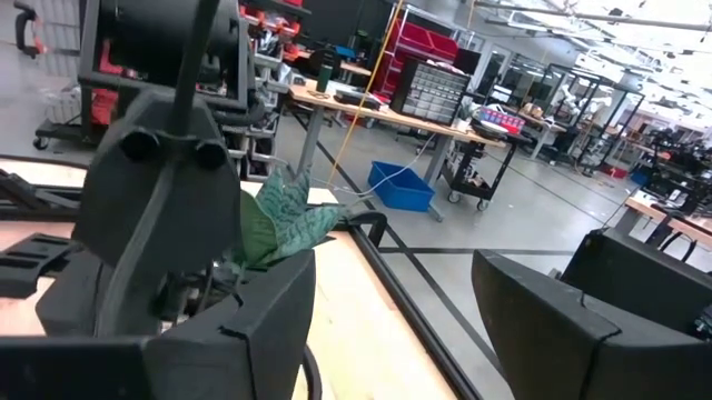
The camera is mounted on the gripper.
Question: Does the end effector need a leftward or rightward shift to align with the plant at (285, 228)?
Answer: Left

Question: The plant at (285, 228) — how far ahead of the fingertips along the approach axis?
Answer: ~22.2 cm

